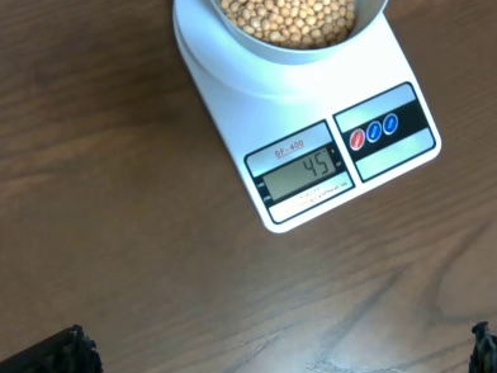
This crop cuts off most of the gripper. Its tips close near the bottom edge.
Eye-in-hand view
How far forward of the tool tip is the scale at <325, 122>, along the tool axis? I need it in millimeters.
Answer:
231 millimeters.
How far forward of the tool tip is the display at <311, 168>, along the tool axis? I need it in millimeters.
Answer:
216 millimeters.
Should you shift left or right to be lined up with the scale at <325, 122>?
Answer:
Right.
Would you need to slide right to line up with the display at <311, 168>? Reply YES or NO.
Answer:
YES.
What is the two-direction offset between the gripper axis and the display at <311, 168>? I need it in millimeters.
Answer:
17 millimeters right and 32 millimeters down.
